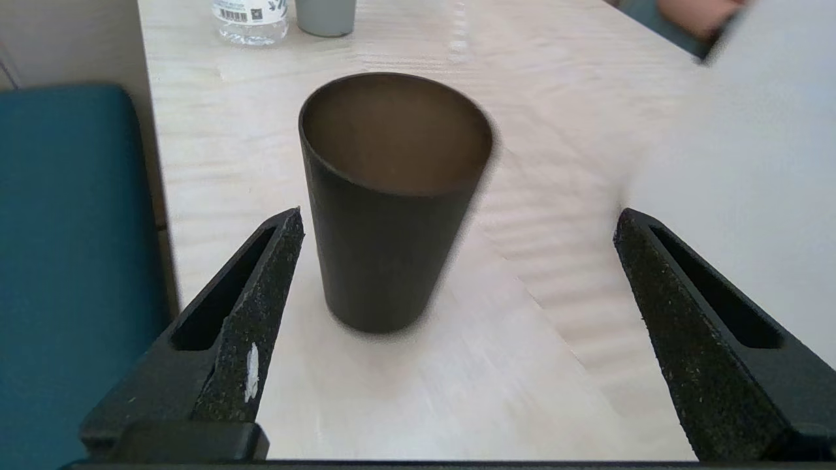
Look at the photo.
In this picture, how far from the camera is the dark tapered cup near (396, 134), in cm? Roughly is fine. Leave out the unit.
20
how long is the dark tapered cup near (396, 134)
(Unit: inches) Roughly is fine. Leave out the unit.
5
